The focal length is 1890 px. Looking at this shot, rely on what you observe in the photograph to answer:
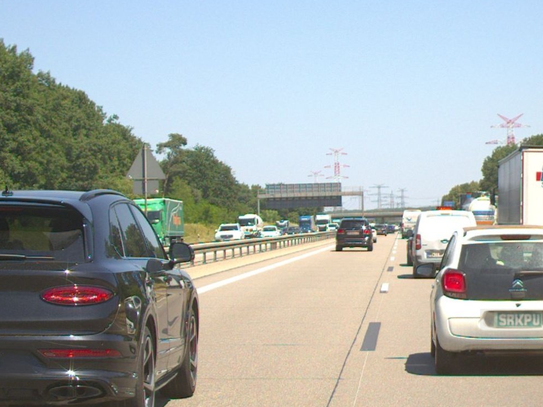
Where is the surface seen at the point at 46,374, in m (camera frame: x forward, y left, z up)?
(10.08, 1.19, -0.90)

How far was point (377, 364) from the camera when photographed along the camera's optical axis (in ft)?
63.6

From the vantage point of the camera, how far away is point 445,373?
18048 mm

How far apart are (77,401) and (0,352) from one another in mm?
507

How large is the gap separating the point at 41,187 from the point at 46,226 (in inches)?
49.3

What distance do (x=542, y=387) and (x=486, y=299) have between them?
36.5 inches

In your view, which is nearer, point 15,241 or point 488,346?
point 15,241

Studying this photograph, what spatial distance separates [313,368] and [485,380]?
2128 mm

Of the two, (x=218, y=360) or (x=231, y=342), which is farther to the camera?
(x=231, y=342)

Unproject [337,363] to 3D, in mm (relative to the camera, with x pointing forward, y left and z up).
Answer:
(19471, -683, -1643)

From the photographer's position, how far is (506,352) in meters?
16.8

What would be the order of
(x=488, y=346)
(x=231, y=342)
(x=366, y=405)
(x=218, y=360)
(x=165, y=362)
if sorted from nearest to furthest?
1. (x=165, y=362)
2. (x=366, y=405)
3. (x=488, y=346)
4. (x=218, y=360)
5. (x=231, y=342)

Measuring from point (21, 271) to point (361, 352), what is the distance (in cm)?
1053

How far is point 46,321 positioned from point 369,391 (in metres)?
6.51

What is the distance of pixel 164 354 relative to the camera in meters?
13.4

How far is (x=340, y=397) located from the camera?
15772 mm

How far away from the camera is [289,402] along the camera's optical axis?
15.3m

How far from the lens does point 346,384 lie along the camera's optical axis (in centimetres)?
1701

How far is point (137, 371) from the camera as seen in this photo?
39.2 feet

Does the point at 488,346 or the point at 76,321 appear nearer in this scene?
the point at 76,321

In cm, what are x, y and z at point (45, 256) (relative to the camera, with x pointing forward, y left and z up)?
(1053, 125, -29)

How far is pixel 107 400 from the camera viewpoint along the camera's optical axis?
10850 mm

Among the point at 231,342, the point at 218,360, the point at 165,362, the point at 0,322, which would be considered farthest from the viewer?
the point at 231,342
